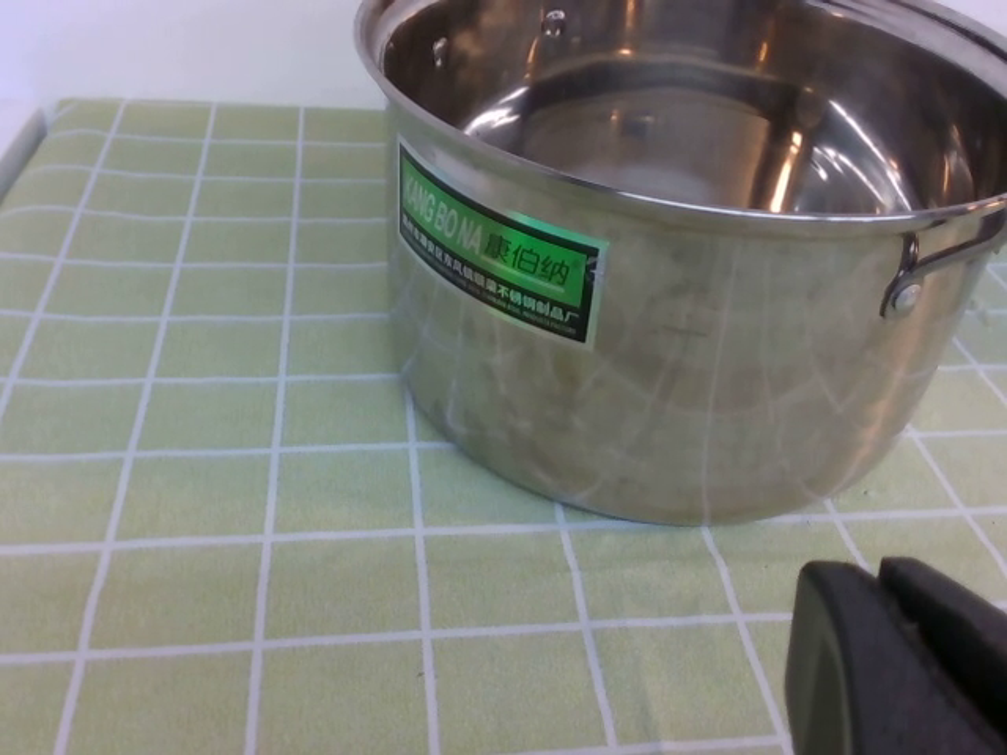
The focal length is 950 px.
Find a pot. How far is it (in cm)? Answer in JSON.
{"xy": [697, 228], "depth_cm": 25.0}
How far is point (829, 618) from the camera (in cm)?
9.7
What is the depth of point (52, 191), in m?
0.488
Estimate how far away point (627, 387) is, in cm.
29.5
